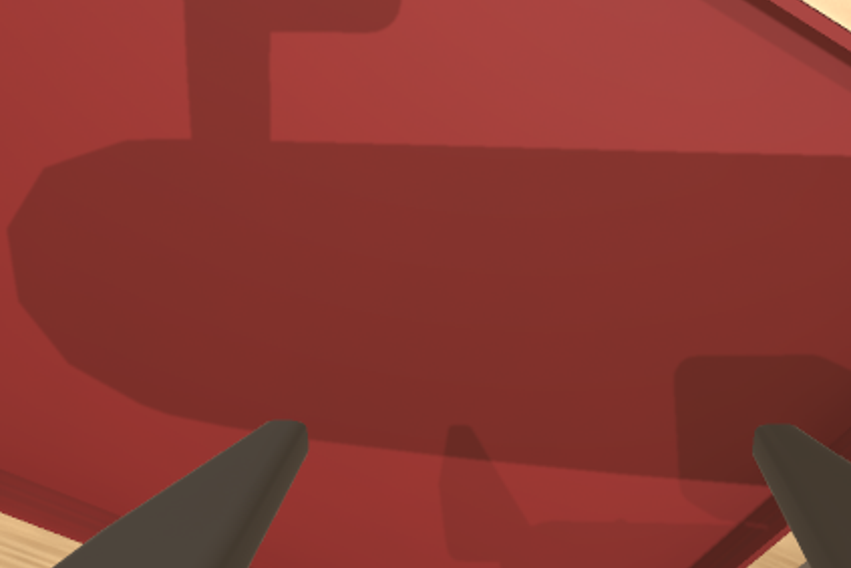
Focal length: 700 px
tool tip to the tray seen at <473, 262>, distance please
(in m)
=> 0.077 meters
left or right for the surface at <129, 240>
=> Left
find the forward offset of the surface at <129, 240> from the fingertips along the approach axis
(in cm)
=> 8.2 centimeters
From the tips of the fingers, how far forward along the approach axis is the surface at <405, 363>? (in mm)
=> 84 millimeters
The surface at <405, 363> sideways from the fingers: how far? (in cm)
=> Left 3.8 centimeters
